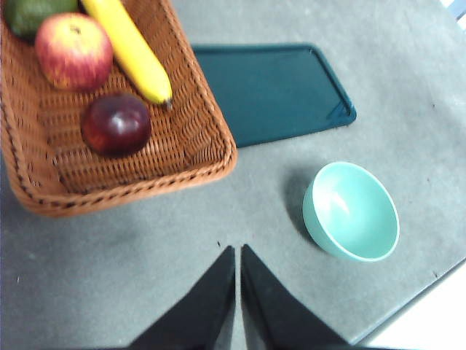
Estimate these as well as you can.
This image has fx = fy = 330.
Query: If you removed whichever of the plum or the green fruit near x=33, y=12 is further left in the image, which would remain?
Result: The plum
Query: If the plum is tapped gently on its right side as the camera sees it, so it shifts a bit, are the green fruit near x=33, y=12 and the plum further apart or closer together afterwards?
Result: Closer together
